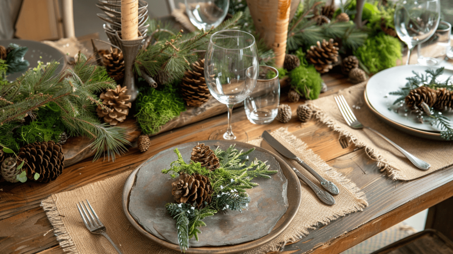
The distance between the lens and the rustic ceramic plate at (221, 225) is 67.2cm.
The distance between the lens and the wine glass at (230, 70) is 78.2cm.
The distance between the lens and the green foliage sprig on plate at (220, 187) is 70.2cm.
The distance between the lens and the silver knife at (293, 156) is 83.0cm.
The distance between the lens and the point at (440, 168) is 82.0cm.
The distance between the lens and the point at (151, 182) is 73.5cm.
